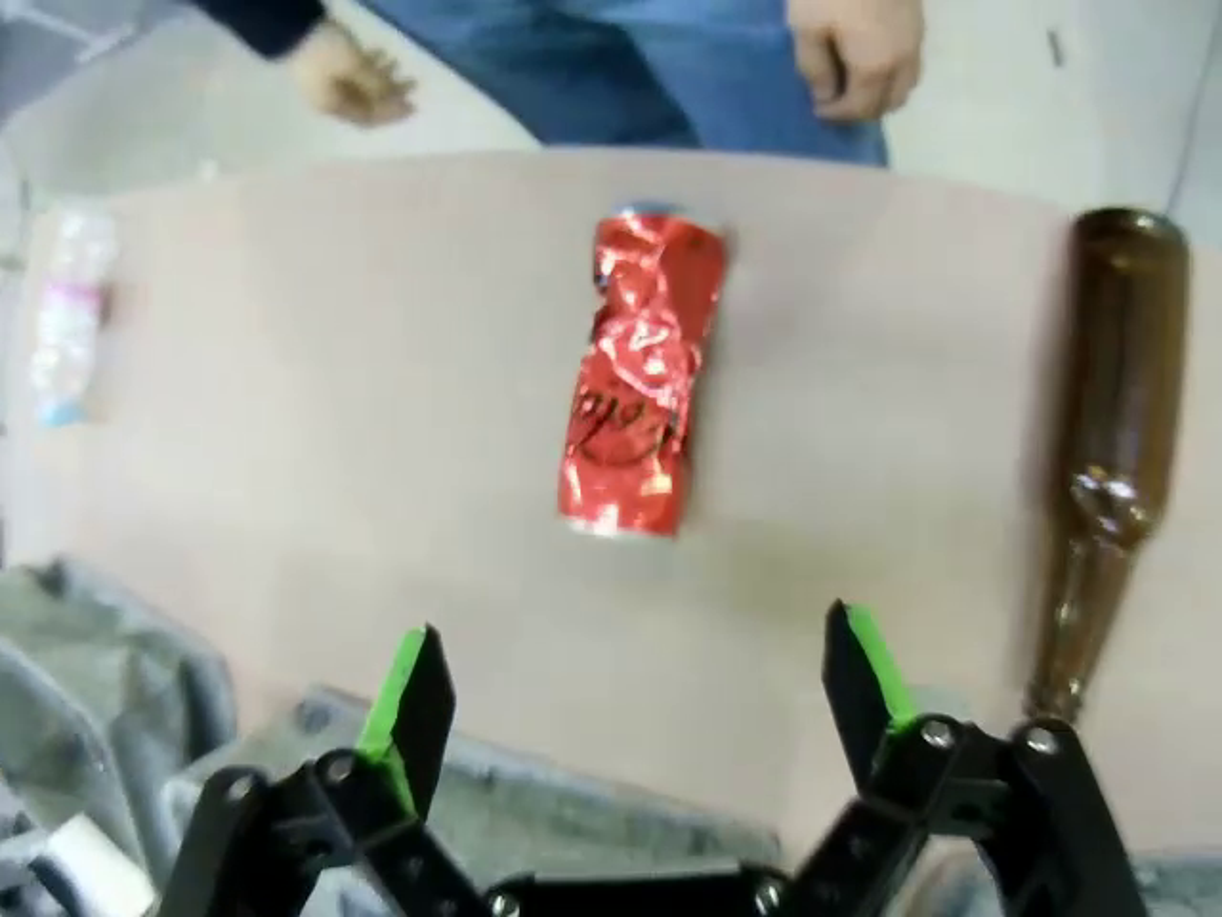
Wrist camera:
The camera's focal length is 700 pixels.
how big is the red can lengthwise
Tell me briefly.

It's about 0.105 m long.

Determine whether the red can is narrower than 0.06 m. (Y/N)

Y

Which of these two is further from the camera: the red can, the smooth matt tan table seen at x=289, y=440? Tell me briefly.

My answer is the smooth matt tan table.

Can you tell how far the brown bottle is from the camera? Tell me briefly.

I'd say 0.174 m.

